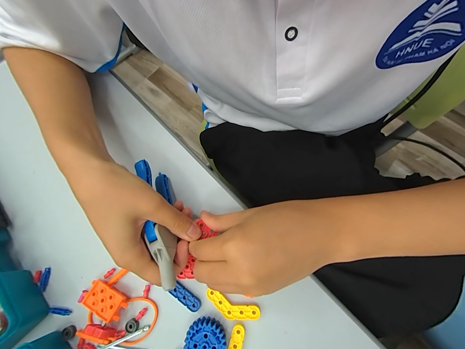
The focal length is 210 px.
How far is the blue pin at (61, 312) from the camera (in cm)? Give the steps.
Edge pixels: (48, 309), (72, 312)
Actual size ~ 2.6 cm
Size in the image = sqrt((72 - 48)**2 + (312 - 309)**2) = 24 px
Depth = focal length * actual size / size in the image = 210 * 2.6 / 24 = 22.8 cm
